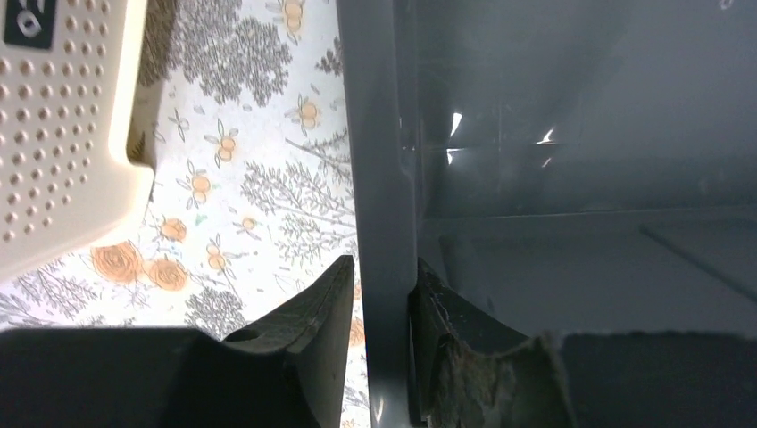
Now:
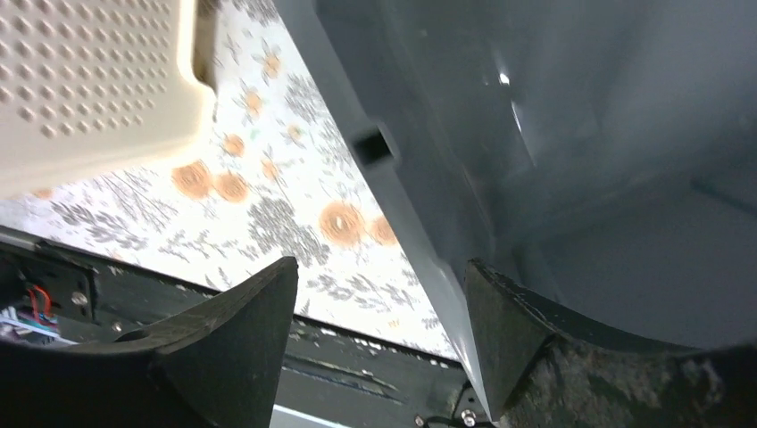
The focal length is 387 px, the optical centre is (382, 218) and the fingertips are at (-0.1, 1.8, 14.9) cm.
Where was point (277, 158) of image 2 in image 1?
[225, 247]
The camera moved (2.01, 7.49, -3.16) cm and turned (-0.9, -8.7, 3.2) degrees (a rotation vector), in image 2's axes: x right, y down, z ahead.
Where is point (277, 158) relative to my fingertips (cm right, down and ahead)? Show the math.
Match in image 1: (225, 247)
Lens distortion: small
Without the rotation = (225, 247) rotated by (0.9, 8.7, -3.2) degrees = (292, 246)
Parallax in y = 246 - 158 = 88 px
Pixels from centre = 246 - 218 = 28 px
Depth = (focal length * move down - pixels from centre * move ahead) / parallax = (387 * 7.49 - 28 * (-3.16)) / 88 = (2898.63 - (-88.48)) / 88 = 2987.11 / 88 = 33.9 cm
Right of the camera = (x - centre x) * depth / focal length = (277 - 382) * 33.9 / 387 = -9.2 cm
Down from the camera = (y - centre y) * depth / focal length = (158 - 218) * 33.9 / 387 = -5.3 cm
Offset = (right, down, depth) - fingertips = (-9.2, -5.3, 33.9) - (-0.1, 1.8, 14.9) = (-9.1, -7.1, 19.0) cm
Is that point where the fingertips would close? no
